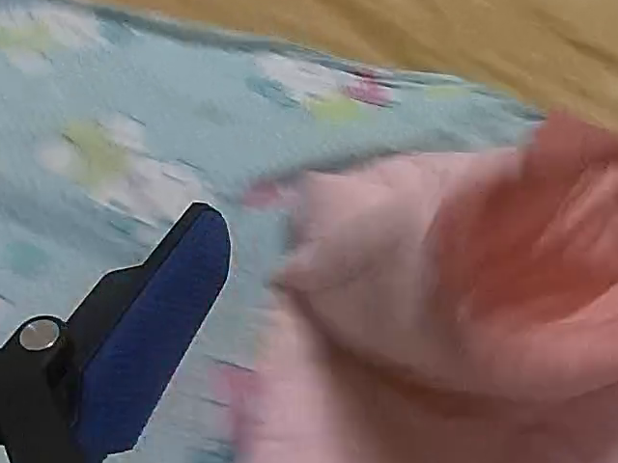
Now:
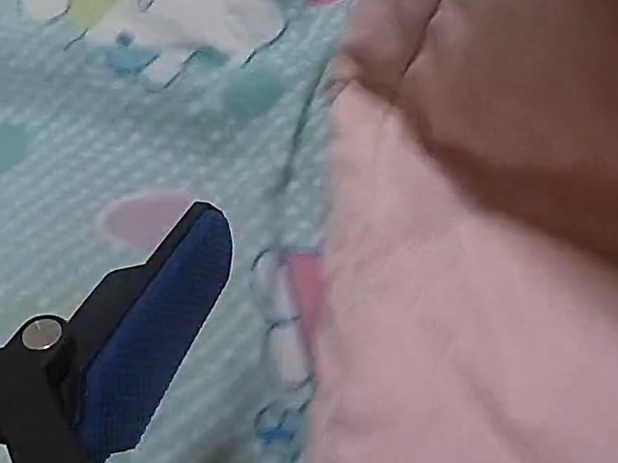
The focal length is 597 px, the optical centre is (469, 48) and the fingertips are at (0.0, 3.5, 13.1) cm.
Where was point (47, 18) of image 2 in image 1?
[59, 174]
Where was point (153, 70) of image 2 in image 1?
[140, 233]
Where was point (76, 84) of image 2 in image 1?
[83, 229]
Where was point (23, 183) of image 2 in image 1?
[46, 291]
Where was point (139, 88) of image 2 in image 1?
[131, 244]
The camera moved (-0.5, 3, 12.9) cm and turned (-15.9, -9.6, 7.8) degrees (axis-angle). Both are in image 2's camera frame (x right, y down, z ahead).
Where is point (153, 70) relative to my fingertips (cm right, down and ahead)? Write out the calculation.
In image 1: (140, 233)
Lens distortion: too large to triangulate
Estimated depth ≈ 20.1 cm
Right of the camera ≈ -11.9 cm
Down from the camera ≈ 0.8 cm
Offset = (right, down, depth) − fingertips = (-11.9, 0.8, 20.1) − (0.0, 3.5, 13.1) = (-11.9, -2.7, 7.0) cm
Between the fingers? no
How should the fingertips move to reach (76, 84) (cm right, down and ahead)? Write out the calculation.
In image 1: (83, 229)
Lens distortion: too large to triangulate
Estimated depth ≈ 19.1 cm
Right of the camera ≈ -15.0 cm
Down from the camera ≈ 1.4 cm
Offset = (right, down, depth) − fingertips = (-15.0, 1.4, 19.1) − (0.0, 3.5, 13.1) = (-15.0, -2.1, 6.0) cm
Between the fingers? no
